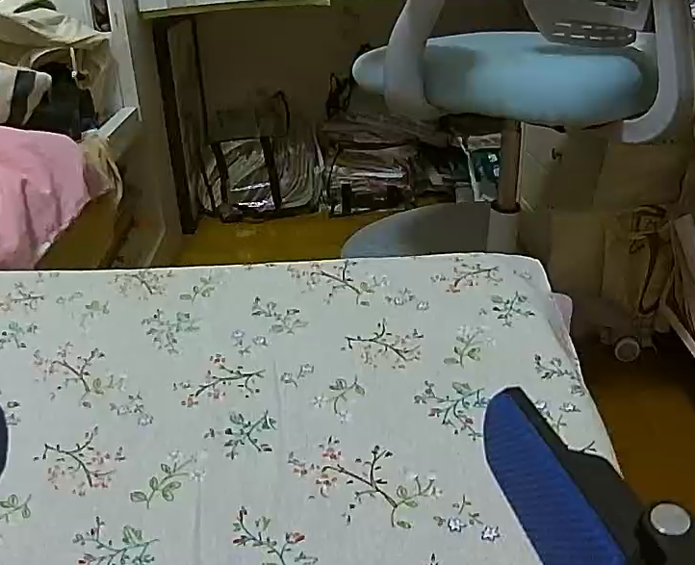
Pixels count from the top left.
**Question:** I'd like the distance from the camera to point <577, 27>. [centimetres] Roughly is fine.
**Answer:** 62 centimetres

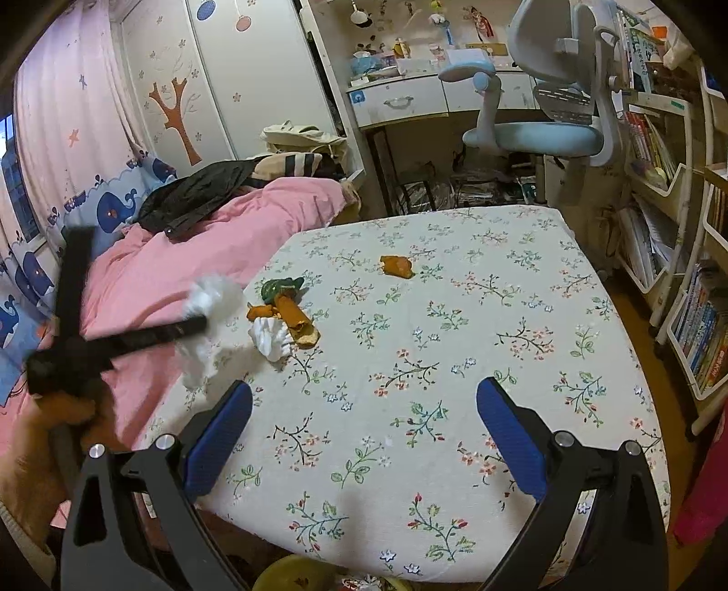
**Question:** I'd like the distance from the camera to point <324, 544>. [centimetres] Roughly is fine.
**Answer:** 13 centimetres

